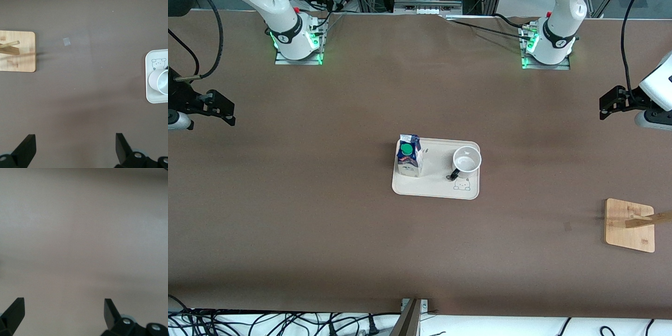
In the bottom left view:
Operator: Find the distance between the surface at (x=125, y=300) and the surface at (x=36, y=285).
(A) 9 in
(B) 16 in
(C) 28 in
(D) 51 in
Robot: (B)
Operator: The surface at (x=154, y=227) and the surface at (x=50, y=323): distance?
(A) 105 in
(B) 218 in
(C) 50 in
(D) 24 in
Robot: (D)
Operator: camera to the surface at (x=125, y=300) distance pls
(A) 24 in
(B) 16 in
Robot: (A)
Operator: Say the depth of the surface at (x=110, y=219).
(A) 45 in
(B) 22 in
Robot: (B)
